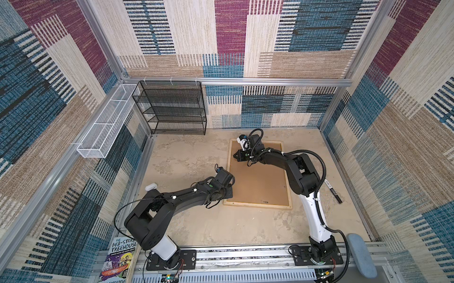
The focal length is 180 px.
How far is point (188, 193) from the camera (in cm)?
56.7
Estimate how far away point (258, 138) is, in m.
0.89
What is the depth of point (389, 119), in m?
0.74
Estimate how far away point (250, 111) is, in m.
1.18
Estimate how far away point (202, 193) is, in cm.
60.5
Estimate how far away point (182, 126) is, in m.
1.24
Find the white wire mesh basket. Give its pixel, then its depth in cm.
(119, 106), 87.3 cm
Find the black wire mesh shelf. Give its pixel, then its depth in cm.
(168, 107), 112.4 cm
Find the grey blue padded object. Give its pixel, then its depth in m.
(357, 246), 0.756 m
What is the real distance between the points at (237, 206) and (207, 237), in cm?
19.8
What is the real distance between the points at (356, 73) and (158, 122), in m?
1.17
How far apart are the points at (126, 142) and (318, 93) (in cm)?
114.7
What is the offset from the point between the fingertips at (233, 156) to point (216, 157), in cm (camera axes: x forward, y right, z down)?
2.4, -10.2, 1.3
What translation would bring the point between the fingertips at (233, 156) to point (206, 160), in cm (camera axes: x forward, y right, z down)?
0.9, -16.2, 2.6
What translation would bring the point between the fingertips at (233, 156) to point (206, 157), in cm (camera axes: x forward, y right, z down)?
2.3, -16.5, 1.0
